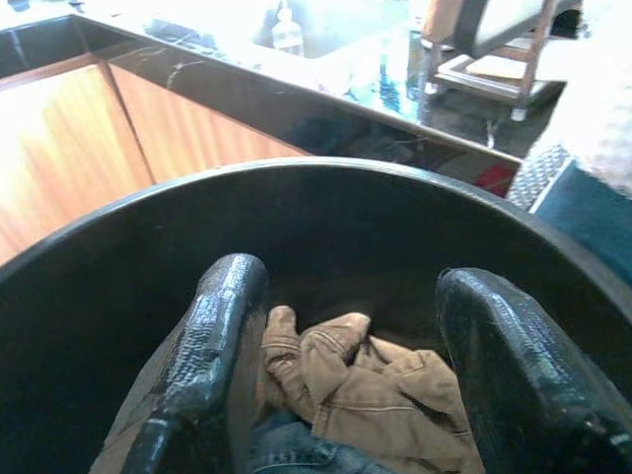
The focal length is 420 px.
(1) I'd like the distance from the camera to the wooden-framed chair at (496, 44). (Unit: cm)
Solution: About 35.6 cm.
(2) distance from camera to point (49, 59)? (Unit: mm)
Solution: About 934 mm.
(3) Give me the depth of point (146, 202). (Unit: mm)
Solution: About 228 mm.
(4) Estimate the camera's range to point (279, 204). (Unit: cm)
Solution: About 24.8 cm.
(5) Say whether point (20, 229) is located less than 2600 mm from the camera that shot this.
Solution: Yes.
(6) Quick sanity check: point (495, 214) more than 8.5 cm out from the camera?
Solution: Yes.
